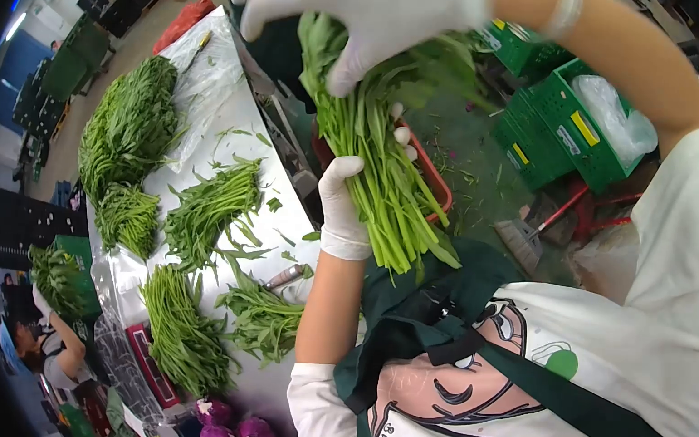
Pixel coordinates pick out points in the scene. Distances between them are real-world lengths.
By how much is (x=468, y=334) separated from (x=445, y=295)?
0.06m

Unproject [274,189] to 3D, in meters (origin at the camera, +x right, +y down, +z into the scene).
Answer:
(-0.183, -0.069, 0.660)

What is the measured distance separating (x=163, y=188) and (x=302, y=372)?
2.528 ft

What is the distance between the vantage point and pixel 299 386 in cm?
30.9

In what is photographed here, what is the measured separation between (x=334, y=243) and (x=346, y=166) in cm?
9.6

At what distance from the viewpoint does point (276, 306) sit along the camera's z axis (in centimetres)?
59.0

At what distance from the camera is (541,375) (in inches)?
6.13

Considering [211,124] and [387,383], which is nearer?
[387,383]

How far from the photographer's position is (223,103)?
734mm

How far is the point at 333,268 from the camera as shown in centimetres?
31.3

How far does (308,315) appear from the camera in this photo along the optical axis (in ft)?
1.10

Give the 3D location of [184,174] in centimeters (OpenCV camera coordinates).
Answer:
(-51.1, -12.3, 73.9)

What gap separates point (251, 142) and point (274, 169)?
0.12m

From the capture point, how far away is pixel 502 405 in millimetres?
158

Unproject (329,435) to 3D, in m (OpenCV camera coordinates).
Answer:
(-0.033, 0.233, 0.234)

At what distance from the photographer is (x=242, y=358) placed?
25.38 inches

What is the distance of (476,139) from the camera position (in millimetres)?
1330

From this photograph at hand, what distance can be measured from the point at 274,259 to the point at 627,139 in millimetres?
1032

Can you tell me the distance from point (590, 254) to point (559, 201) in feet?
1.40
